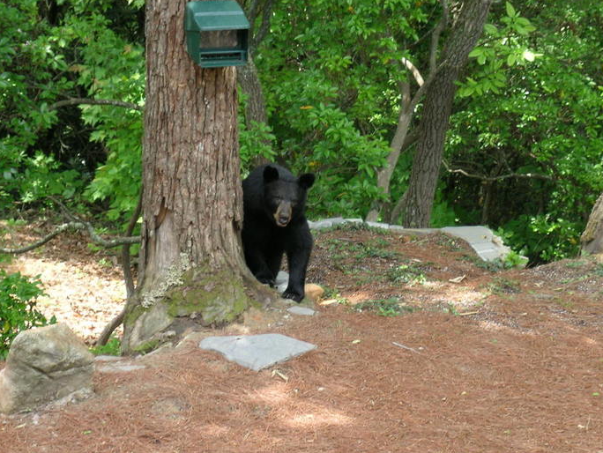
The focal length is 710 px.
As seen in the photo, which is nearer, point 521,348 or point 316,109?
point 521,348

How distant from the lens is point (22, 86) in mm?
8326

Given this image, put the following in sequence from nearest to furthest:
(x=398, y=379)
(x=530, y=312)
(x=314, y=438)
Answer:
(x=314, y=438) < (x=398, y=379) < (x=530, y=312)

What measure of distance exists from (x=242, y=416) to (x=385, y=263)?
12.9 ft

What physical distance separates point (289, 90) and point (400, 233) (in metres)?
2.88

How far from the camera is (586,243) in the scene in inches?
345

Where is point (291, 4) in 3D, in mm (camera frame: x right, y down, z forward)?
(-184, -4006, 12739)

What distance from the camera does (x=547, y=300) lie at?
663 centimetres

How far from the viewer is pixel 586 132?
13720 millimetres

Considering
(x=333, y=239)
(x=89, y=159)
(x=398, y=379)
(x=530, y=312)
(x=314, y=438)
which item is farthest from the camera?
(x=89, y=159)

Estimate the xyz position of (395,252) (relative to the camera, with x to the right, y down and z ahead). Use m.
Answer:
(1.08, 0.30, 8.17)

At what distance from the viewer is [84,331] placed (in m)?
9.97

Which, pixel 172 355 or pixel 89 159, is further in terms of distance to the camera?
pixel 89 159

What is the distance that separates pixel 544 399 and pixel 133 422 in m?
2.58

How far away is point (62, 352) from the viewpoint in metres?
4.15

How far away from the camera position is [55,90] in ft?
28.8

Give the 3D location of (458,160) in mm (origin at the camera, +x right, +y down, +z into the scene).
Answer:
(3654, -1526, 16449)

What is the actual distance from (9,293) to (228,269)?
2.56 m

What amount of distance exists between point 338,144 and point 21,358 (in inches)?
277

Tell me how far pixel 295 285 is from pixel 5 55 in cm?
454

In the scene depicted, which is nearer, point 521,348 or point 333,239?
point 521,348

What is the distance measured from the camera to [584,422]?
4285 millimetres

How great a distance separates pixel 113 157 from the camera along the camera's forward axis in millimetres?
8594
